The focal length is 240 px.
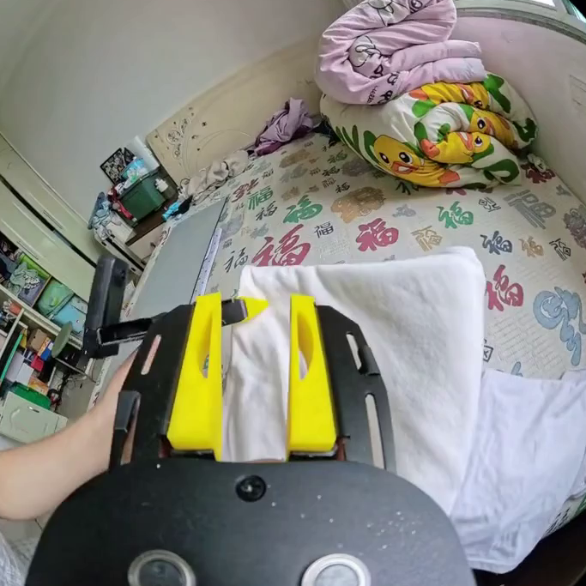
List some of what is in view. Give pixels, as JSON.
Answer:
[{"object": "garment", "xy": [391, 339]}]

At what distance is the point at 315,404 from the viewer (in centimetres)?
6.9

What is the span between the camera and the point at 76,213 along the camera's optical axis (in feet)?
6.393

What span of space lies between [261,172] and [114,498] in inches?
58.37

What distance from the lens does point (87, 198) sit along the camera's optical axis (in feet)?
6.176

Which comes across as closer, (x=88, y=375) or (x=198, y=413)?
(x=198, y=413)

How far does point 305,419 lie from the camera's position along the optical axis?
0.064 metres

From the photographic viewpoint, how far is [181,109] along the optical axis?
1.451 meters

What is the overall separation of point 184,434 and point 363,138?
80.5 centimetres

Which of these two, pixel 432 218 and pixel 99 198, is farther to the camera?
pixel 99 198

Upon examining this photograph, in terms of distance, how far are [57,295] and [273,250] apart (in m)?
2.508

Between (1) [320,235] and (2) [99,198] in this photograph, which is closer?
(1) [320,235]

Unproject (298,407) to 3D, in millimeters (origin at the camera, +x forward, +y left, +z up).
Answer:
(68, -2, -34)

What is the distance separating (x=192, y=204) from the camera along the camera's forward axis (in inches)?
60.44

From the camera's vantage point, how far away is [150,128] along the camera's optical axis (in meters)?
1.538

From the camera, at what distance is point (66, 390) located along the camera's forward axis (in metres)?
1.763

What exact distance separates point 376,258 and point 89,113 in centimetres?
256.4

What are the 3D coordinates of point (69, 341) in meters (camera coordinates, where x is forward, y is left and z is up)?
(1.677, 2.167, -0.467)
